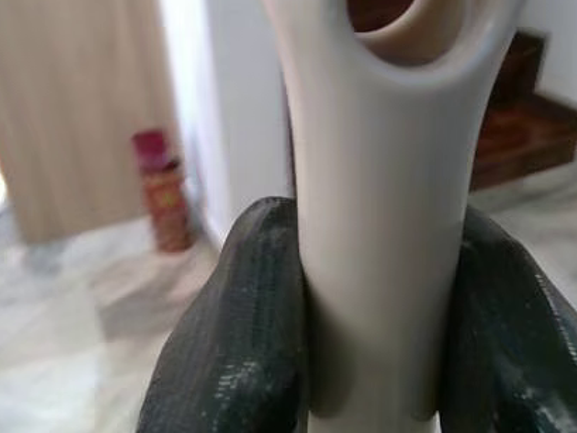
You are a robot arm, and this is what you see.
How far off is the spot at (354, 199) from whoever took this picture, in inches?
2.4 inches
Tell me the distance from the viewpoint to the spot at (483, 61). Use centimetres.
6.0 centimetres
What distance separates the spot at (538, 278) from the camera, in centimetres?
6.8 centimetres
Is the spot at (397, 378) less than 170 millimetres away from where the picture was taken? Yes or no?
yes
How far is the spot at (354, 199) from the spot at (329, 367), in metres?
0.025 metres
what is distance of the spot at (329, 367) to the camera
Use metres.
0.075 metres
